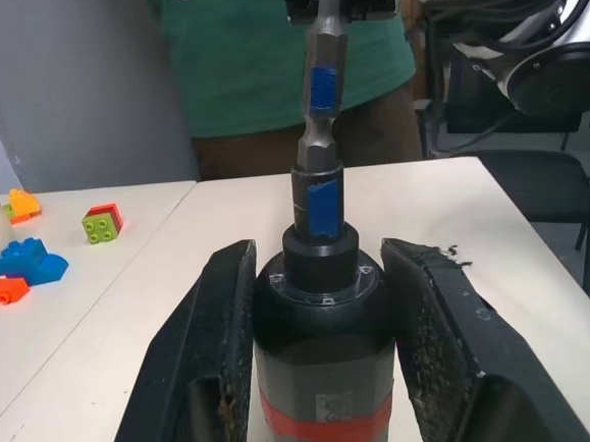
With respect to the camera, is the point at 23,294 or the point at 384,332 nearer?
the point at 384,332

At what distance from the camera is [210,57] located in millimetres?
577

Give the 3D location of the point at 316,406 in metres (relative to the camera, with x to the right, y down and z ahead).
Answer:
(0.005, 0.039, 0.084)

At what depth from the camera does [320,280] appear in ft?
0.26

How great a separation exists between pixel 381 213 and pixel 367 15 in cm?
35.9

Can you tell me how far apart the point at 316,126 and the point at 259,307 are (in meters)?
0.04

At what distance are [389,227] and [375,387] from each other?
33.9 centimetres

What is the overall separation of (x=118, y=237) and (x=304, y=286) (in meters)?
0.46

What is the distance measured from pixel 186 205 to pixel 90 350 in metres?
0.26

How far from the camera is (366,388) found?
83 millimetres

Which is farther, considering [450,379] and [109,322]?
[109,322]

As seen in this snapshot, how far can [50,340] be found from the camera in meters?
0.33

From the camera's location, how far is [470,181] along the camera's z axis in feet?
1.60

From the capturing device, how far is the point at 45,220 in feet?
1.87

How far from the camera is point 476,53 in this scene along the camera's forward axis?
0.914 feet

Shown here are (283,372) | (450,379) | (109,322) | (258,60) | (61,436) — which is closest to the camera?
(450,379)

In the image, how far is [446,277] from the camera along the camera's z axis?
7.2 cm

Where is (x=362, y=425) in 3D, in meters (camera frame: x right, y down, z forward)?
(0.015, 0.045, 0.088)

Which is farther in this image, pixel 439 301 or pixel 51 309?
pixel 51 309

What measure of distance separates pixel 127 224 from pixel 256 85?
26.9cm

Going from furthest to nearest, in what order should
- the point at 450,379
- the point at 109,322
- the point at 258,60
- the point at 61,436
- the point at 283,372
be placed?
the point at 258,60, the point at 109,322, the point at 61,436, the point at 283,372, the point at 450,379

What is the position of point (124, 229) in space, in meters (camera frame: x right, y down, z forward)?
(-0.214, 0.011, 0.502)

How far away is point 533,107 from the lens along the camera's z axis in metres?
0.29
